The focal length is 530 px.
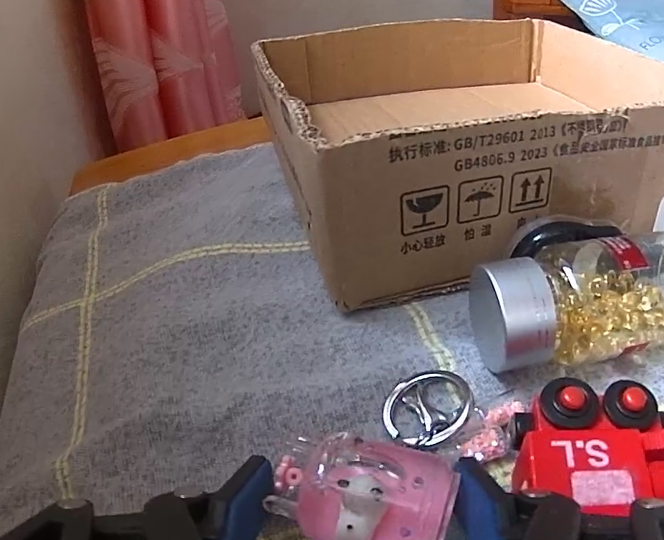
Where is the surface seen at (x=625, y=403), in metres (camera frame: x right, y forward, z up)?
(0.087, 0.138, -0.038)

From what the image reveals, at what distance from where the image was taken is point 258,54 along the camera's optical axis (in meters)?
0.336

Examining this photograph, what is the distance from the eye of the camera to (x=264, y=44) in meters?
0.380

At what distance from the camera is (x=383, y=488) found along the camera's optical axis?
0.121 metres

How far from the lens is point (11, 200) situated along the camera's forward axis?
30.8 cm

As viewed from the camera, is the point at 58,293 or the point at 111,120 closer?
the point at 58,293

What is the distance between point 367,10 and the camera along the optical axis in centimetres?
126.2

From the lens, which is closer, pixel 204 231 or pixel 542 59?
pixel 204 231

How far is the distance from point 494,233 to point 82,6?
0.669m

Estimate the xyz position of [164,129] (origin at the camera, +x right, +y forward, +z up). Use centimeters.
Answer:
(-20.9, 63.5, 17.9)

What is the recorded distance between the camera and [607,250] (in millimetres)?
176

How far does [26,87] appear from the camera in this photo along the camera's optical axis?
1.222 feet

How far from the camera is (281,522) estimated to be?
5.91 inches

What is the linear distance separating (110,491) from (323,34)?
35.3 cm

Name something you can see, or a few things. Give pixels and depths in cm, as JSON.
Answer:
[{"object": "box", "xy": [513, 147], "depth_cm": 19.7}, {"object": "pink charm", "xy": [370, 502], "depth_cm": 11.9}]

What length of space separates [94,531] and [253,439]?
0.097 metres

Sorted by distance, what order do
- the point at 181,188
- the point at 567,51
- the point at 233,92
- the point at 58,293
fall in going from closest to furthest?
1. the point at 58,293
2. the point at 181,188
3. the point at 567,51
4. the point at 233,92

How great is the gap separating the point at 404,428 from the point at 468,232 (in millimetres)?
87
